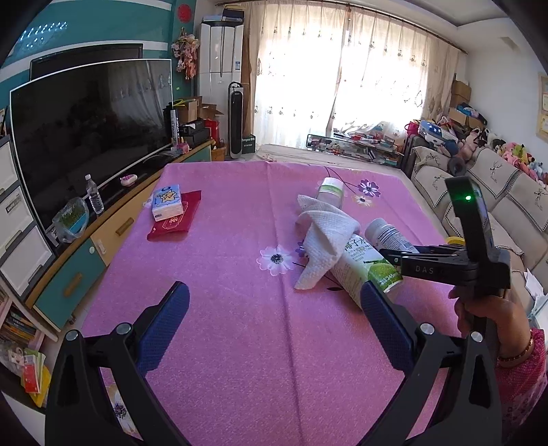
The estimated depth of the spot at (x=135, y=126) from the camera is 121.3 centimeters.
The estimated depth of the spot at (x=229, y=295) from the camera is 22.6 centimeters.
The estimated depth of the spot at (x=324, y=129) from the camera is 252.7 centimeters.
The estimated depth of the spot at (x=420, y=209) from the camera is 40.7 centimeters.
The estimated depth of the spot at (x=158, y=106) from the camera is 137.1 centimeters.
The estimated depth of the spot at (x=315, y=244) from the camera is 24.1 centimeters.
